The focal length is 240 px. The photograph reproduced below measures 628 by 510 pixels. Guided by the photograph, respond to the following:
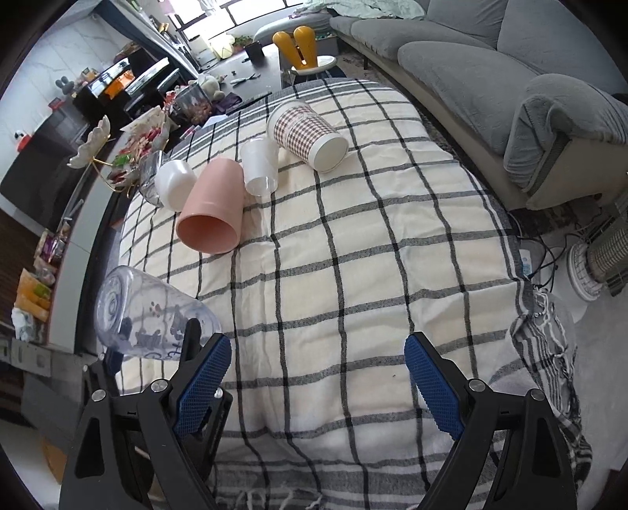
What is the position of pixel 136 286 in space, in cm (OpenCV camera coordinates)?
(-13.1, 1.2, 14.0)

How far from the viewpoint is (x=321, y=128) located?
9.22 inches

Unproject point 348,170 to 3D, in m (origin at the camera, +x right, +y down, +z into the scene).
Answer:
(0.037, -0.117, 0.267)

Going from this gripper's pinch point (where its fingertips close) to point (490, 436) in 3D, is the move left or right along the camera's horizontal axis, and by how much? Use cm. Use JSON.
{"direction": "right", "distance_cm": 4.9}

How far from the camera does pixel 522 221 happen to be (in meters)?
0.61

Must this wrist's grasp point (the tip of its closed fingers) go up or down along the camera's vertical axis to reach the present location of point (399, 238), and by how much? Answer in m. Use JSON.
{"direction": "up", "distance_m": 0.066}

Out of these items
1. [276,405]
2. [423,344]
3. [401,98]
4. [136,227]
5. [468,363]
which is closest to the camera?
[423,344]

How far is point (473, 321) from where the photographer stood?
0.568ft

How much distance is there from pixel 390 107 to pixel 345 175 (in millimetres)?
163

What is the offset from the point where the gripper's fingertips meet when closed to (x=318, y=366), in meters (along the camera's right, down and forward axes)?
(0.000, 0.046, 0.067)

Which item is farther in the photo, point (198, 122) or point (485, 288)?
point (198, 122)

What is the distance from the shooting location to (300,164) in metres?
0.29

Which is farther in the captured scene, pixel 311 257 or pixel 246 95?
pixel 246 95

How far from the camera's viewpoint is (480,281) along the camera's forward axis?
183 mm

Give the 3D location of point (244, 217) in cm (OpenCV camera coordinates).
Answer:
(-9.0, -6.4, 28.5)

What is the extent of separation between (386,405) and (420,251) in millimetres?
138

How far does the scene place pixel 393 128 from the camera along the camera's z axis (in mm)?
278

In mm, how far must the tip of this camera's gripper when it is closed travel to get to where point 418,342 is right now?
54

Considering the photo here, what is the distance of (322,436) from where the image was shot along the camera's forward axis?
17.0 centimetres

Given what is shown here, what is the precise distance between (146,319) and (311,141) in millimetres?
231

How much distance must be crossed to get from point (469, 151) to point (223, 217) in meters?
0.76

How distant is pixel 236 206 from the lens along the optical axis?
0.24 metres

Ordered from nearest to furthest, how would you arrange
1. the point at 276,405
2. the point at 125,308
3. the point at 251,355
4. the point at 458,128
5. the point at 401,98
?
the point at 125,308 → the point at 276,405 → the point at 251,355 → the point at 401,98 → the point at 458,128

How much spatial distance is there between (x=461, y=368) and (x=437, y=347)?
0.03 meters

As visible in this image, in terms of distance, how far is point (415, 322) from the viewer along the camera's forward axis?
0.19 meters

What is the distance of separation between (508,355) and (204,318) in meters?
0.27
